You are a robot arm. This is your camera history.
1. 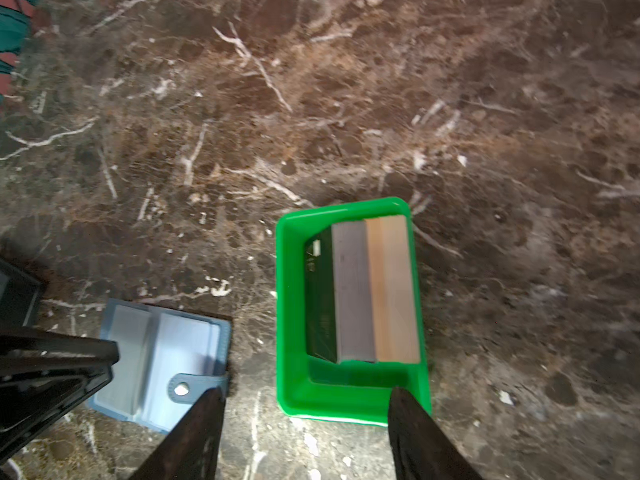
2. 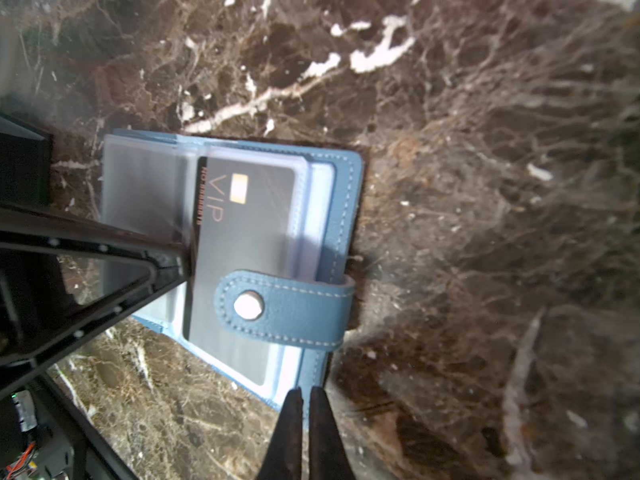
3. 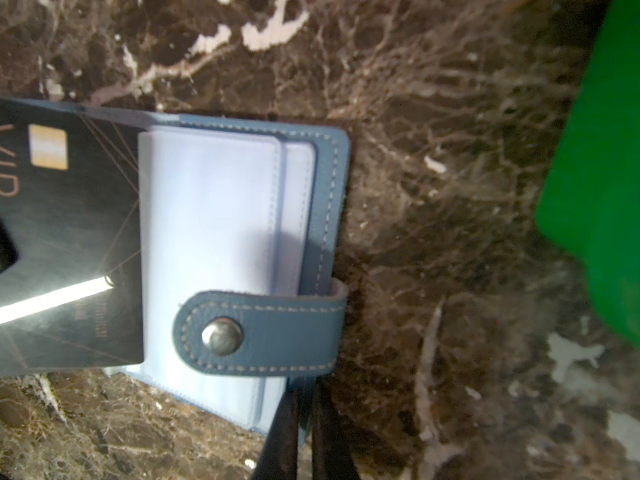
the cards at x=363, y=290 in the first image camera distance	17.5 cm
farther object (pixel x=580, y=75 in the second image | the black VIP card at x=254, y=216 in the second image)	the black VIP card at x=254, y=216 in the second image
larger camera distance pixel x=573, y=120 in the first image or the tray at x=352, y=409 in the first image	pixel x=573, y=120 in the first image
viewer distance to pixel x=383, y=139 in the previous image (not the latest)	9.6 cm
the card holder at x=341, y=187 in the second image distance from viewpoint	9.6 cm
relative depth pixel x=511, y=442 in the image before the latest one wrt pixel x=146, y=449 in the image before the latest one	-8.6 cm
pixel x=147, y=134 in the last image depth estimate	8.7 cm
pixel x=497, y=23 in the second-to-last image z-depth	8.1 cm
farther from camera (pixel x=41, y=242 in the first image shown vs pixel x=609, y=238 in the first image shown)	pixel x=41, y=242 in the first image shown
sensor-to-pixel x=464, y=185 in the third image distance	7.5 cm
